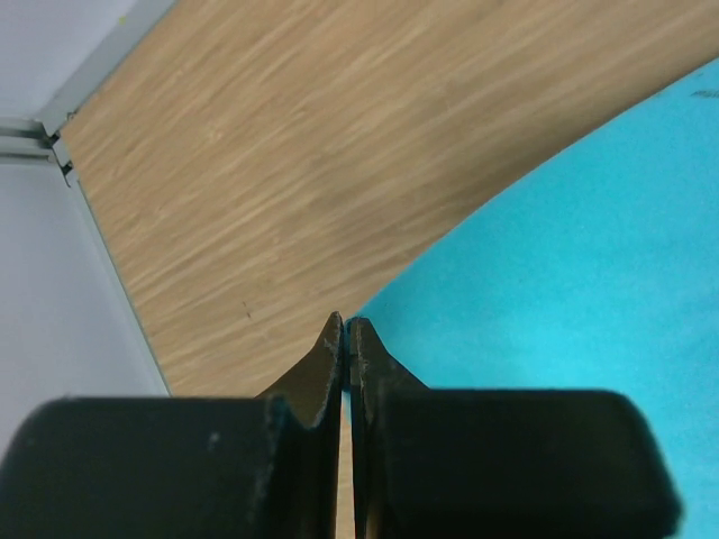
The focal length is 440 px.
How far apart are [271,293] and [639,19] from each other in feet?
0.780

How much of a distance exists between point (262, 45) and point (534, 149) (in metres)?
0.170

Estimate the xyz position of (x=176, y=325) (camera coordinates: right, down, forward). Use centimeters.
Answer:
(-14.0, 4.0, 33.5)

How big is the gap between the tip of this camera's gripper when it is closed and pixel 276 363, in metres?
0.164

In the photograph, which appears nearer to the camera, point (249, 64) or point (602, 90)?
point (602, 90)

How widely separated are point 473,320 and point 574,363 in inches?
1.99

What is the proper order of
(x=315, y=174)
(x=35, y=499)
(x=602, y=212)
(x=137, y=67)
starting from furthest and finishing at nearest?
(x=137, y=67), (x=315, y=174), (x=602, y=212), (x=35, y=499)

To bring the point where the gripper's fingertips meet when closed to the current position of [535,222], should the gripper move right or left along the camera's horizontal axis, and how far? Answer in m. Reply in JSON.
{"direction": "right", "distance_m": 0.084}

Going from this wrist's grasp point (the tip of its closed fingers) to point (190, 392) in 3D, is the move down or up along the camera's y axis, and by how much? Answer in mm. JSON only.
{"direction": "down", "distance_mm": 75}

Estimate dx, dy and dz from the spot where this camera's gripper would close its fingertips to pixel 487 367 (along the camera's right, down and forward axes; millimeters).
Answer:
(66, 29, 68)

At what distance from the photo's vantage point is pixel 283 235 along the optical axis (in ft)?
0.910

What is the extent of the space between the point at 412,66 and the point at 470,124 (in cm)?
4.3

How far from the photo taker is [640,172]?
0.182 meters

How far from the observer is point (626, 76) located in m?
0.187

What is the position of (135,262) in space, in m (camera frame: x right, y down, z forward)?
(-0.176, -0.008, 0.343)

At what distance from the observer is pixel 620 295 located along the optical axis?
0.196m

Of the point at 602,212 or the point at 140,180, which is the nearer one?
the point at 602,212

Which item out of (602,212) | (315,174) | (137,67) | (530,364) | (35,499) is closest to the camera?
(35,499)

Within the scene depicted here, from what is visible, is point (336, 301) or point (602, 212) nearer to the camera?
point (602, 212)

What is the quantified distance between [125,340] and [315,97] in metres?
0.300

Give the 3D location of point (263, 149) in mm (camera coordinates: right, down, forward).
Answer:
(-60, -76, 274)

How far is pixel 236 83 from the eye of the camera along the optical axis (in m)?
0.274

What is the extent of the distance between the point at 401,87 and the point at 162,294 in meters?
0.233

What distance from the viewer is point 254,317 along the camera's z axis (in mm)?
300

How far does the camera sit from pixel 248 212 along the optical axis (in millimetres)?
287

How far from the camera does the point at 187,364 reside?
1.105ft

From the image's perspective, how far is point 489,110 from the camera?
21.3 centimetres
